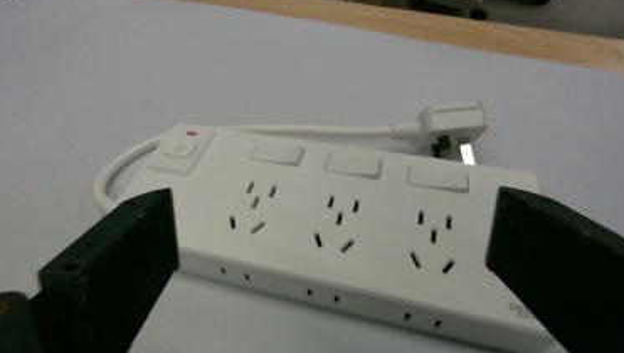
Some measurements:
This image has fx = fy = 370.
1. So how far away from us is the spot at (10, 163) in this picture, in cm? Round it.
~26 cm
2. What distance separates the spot at (244, 15) from the spot at (322, 133), in cm? Round it.
~23 cm
3. Find the distance between the spot at (5, 192) and the camera. In cm, please. Round it.
~24 cm
4. Which one is closer to the lens, the spot at (130, 258) or the spot at (244, 15), in this image?
The spot at (130, 258)
5. depth of the spot at (322, 133)
In cm, please. Round it.
~23 cm
6. Which is closer: the spot at (582, 273), the spot at (200, 293)?
The spot at (582, 273)
